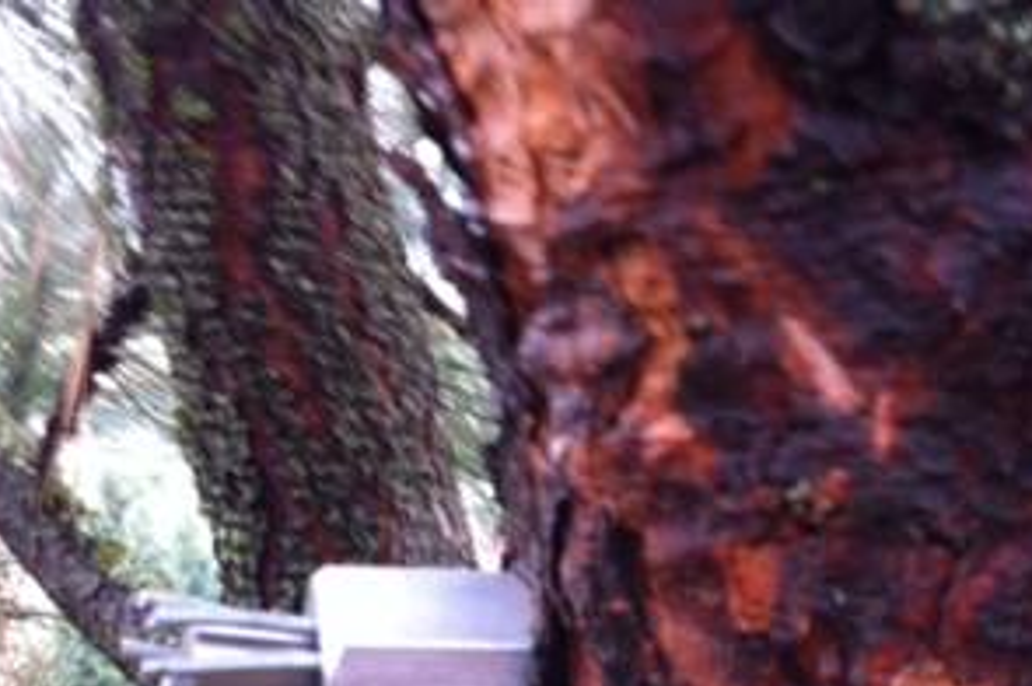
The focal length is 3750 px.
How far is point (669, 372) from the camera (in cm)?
58.7
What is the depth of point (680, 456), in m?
0.59
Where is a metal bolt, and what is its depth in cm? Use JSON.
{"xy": [358, 673], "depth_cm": 61.5}
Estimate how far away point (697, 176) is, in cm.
57.9
